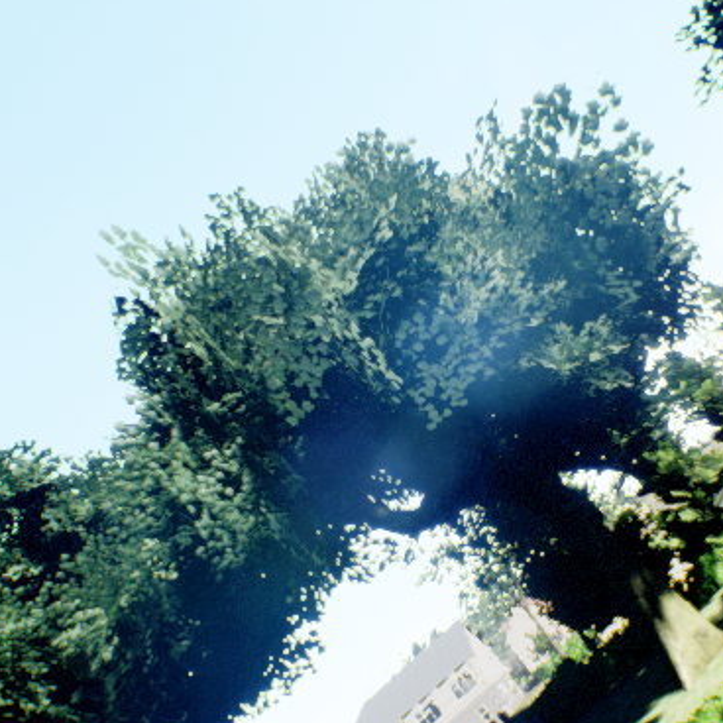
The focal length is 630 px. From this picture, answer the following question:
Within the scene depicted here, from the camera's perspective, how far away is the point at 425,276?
17.3 metres

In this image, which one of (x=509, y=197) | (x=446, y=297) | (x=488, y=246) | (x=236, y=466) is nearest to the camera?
(x=446, y=297)

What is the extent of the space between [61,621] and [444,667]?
160 ft

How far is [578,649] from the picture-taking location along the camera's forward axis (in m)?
60.1

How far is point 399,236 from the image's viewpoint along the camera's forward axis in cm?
1698

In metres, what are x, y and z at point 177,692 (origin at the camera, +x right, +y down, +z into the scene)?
(-9.96, 18.24, 34.62)

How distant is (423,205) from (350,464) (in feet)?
32.4

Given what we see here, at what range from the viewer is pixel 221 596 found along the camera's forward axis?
3420 cm

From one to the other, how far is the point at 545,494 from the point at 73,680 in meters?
27.6

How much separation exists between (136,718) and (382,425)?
26.5m

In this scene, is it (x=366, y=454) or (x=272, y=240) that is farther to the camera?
(x=272, y=240)

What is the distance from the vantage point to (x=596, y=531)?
22.9 m

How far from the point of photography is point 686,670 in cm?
1925

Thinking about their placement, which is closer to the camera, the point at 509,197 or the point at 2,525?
the point at 509,197

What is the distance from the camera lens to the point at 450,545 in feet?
179

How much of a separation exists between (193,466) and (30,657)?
1181 centimetres

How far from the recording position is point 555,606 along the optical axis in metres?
44.4

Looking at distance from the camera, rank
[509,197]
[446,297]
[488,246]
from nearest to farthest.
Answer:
[446,297] → [488,246] → [509,197]

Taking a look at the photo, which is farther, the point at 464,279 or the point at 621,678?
the point at 621,678

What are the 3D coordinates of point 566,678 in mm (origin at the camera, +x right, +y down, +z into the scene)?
(11934, 18436, 34022)

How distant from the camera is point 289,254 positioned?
56.6 feet

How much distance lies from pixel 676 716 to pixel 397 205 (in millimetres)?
16972

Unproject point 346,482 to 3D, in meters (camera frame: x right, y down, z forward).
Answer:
(-0.46, 4.41, 22.72)
